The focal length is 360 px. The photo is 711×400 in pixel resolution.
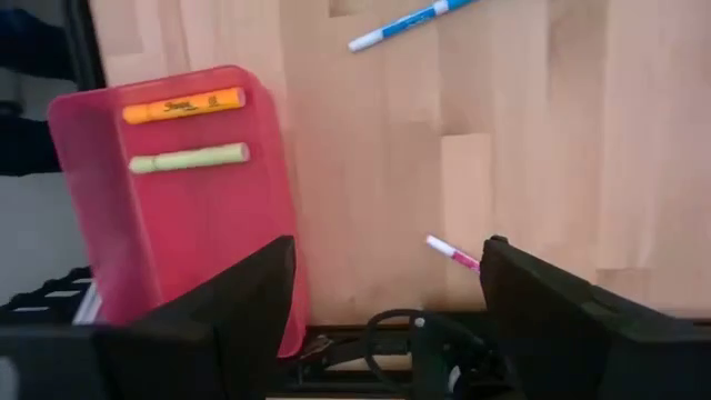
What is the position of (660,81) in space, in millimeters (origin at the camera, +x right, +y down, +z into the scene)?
(254, -97, 296)

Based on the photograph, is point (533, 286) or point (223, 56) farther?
point (223, 56)

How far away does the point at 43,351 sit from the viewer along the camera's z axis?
0.034m

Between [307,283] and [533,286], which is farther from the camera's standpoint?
[307,283]

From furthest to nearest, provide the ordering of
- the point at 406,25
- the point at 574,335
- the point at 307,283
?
1. the point at 307,283
2. the point at 406,25
3. the point at 574,335

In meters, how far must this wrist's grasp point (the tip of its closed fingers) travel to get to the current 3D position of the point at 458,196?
0.237

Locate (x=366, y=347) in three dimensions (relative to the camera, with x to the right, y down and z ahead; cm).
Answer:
(1.1, 14.2, 34.1)

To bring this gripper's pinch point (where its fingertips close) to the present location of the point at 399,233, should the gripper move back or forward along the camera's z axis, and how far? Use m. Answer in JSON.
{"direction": "forward", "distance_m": 0.232}

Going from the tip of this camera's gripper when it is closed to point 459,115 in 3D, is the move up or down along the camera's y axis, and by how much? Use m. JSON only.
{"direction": "up", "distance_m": 0.093}

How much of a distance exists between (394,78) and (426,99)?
0.110 ft

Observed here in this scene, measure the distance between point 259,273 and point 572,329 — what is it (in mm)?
63

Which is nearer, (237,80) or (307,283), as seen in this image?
(237,80)

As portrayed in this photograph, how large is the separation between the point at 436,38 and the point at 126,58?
29.7cm

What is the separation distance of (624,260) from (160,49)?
0.474 meters

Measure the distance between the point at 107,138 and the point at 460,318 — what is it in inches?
14.56

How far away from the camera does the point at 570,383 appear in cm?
6.8

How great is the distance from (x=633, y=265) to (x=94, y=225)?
47.6 cm

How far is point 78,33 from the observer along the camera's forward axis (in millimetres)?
345

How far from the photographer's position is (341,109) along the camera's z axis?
331mm

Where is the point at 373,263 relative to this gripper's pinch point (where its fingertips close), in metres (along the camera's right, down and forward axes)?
(0.009, 0.045, 0.239)

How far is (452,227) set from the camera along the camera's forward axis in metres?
0.334

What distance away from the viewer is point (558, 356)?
0.072m

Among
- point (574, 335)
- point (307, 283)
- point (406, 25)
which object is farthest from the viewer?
point (307, 283)

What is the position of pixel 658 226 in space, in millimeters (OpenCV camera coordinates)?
(267, 24, 312)

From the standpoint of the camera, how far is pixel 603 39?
0.974 ft

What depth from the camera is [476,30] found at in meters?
0.308

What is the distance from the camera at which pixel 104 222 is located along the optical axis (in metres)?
0.317
